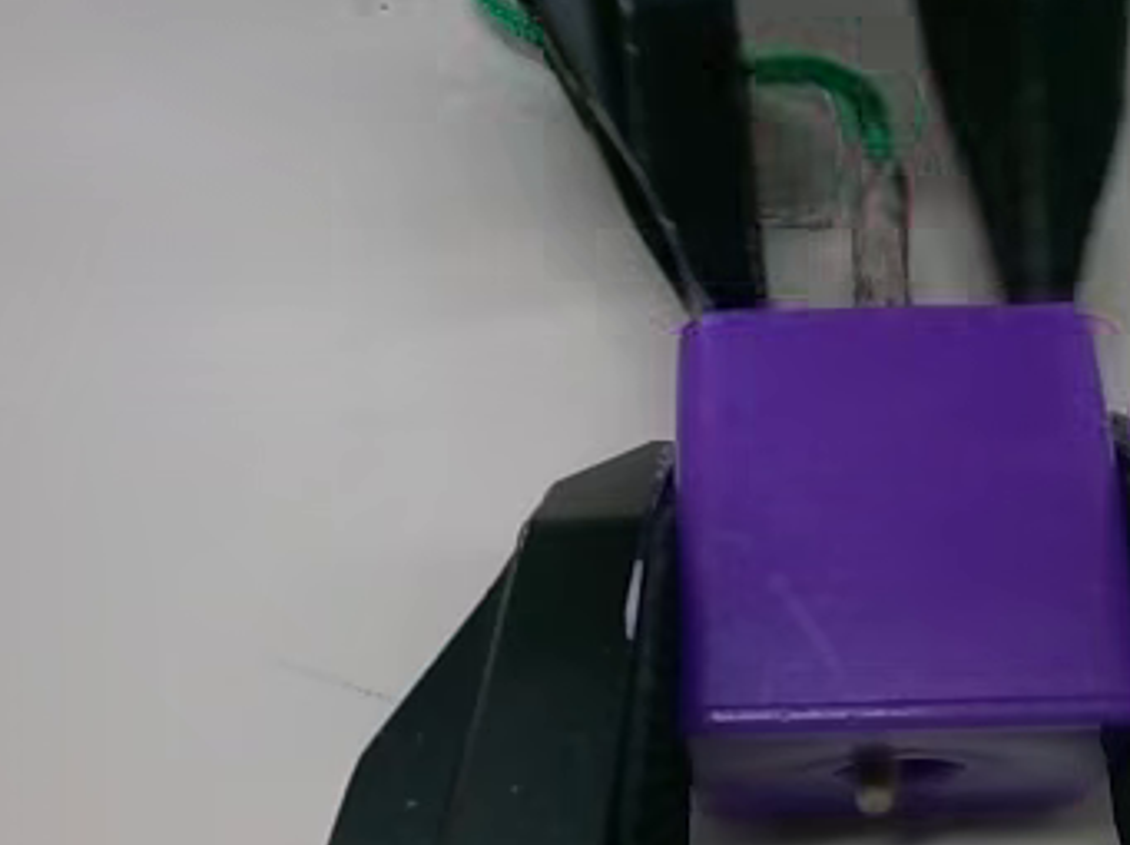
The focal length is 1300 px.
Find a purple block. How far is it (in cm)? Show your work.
Position in the image: (906, 568)
Endpoints: (682, 568), (1126, 553)
Span in the image = √((1126 - 682)² + (568 - 553)²) = 444 px
Physical span ≈ 2.7 cm
Distance = focal length · physical span / span in the image = 1300 · 2.7 / 444 = 7.9 cm
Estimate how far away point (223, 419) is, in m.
0.105
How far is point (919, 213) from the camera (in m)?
0.113
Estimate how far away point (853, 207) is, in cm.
11.3
